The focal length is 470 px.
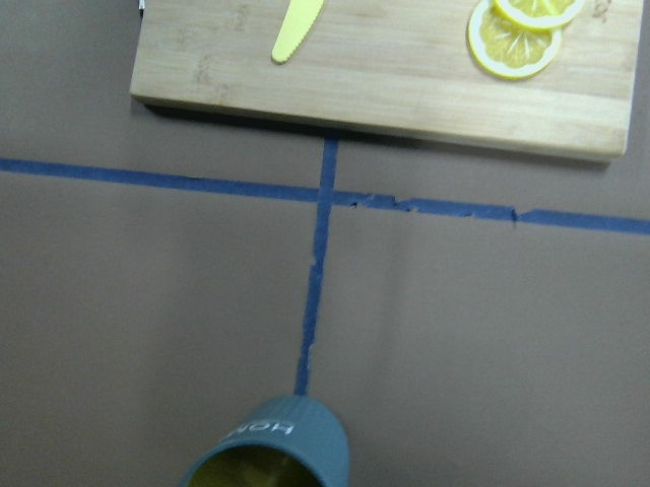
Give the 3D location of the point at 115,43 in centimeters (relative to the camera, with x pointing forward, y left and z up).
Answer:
(34.7, 15.6, 14.7)

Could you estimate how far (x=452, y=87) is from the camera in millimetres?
306

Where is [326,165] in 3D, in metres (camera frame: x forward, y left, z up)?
(0.325, 0.000, 0.053)

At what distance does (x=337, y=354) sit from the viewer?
316mm

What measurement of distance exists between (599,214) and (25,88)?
41.8 centimetres

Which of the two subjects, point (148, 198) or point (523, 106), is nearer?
point (523, 106)

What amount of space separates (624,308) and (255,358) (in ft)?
0.80

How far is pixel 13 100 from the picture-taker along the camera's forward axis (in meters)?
0.35

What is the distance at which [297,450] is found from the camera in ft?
0.73

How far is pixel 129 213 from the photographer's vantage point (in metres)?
0.34

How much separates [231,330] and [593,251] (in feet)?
0.81

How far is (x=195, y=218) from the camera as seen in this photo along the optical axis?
33.1cm

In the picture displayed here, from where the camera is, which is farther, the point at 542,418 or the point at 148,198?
the point at 148,198

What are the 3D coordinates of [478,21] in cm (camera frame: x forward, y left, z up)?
(30.4, -9.9, 14.3)

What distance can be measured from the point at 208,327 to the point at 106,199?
0.390ft

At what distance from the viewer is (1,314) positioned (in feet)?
1.11

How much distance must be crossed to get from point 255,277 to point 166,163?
0.342 ft

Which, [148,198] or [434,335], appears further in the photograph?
[148,198]

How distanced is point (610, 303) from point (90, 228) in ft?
1.17

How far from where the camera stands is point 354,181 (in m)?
0.32

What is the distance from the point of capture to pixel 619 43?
11.75 inches
